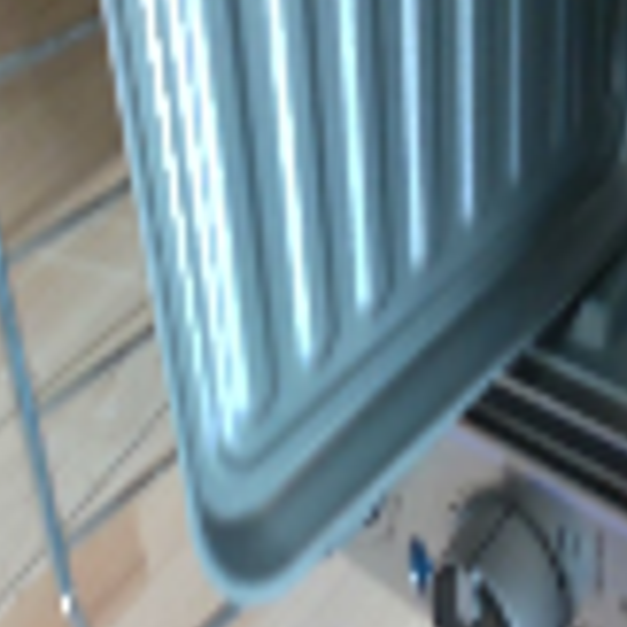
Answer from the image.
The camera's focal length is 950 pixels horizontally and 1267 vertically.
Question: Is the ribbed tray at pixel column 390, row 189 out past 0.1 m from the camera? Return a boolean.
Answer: True

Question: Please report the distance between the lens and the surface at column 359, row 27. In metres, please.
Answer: It's roughly 0.225 m from the lens.

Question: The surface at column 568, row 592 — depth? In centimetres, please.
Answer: Approximately 27.1 cm.

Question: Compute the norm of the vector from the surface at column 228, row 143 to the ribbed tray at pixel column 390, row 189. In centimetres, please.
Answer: Roughly 5.6 cm in a straight line.

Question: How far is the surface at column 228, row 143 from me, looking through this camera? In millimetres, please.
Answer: Roughly 204 mm.

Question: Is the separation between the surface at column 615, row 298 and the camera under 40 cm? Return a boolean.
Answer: True

